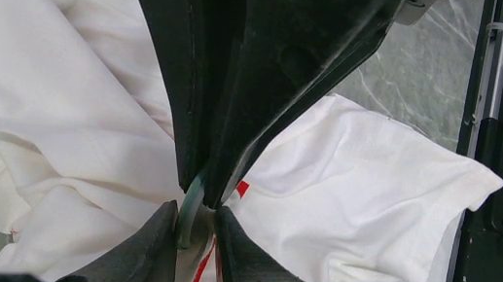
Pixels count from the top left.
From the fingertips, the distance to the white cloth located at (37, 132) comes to 13.6 centimeters.
